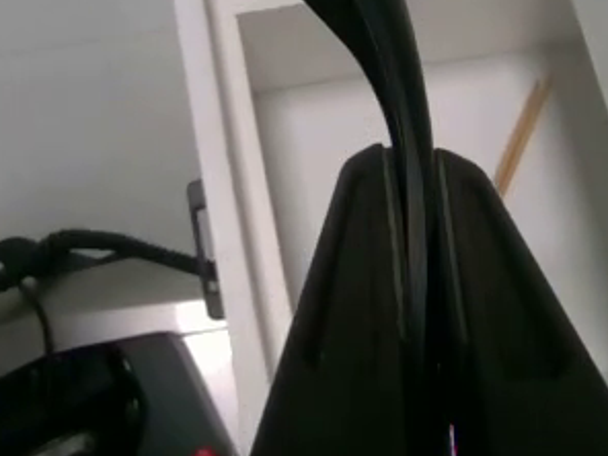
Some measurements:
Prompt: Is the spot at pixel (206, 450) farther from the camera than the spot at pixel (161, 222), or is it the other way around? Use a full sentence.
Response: When the spot at pixel (206, 450) and the spot at pixel (161, 222) are compared by camera distance, the farther is the spot at pixel (161, 222).

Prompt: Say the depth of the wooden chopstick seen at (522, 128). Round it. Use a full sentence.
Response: From where the picture was taken, the wooden chopstick seen at (522, 128) is about 58 cm away.

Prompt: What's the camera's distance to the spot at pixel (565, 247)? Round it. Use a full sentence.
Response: Measured from the camera, the spot at pixel (565, 247) is 56 cm away.

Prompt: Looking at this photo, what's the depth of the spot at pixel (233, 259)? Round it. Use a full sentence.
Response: From the viewpoint of this photo, the spot at pixel (233, 259) is 39 cm away.

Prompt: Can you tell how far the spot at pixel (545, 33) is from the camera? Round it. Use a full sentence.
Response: The estimated depth of the spot at pixel (545, 33) from the camera is 57 cm.

